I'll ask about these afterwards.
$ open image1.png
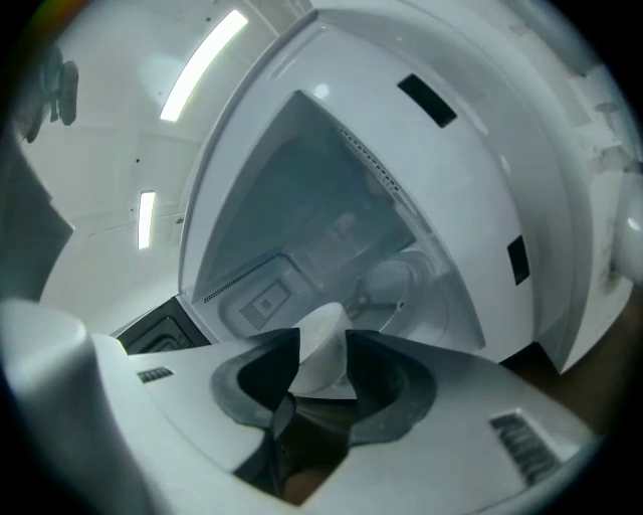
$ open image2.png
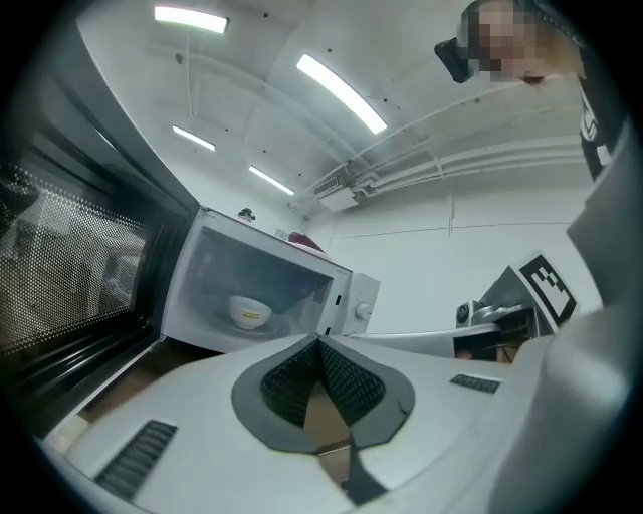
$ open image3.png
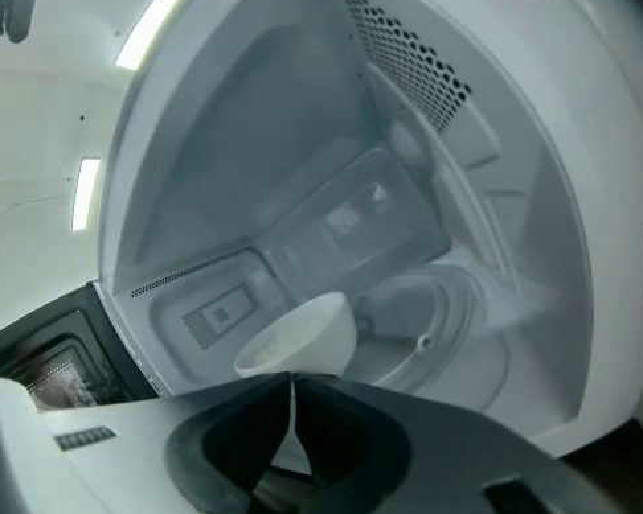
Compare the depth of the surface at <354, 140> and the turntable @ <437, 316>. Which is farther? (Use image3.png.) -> surface at <354, 140>
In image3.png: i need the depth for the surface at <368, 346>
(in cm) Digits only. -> 15.4
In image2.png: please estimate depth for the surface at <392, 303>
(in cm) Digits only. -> 190.4
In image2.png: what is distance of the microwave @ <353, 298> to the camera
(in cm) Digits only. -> 33.0
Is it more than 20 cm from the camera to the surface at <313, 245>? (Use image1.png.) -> yes
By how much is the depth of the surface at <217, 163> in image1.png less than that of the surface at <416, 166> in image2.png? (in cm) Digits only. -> 164.6
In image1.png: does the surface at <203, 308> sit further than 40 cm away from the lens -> no
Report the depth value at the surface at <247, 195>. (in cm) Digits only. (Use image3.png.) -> 18.8
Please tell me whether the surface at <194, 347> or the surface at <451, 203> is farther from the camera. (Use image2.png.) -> surface at <451, 203>
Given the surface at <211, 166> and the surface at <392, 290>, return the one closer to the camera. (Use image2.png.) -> surface at <392, 290>
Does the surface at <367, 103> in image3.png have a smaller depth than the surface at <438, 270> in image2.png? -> yes
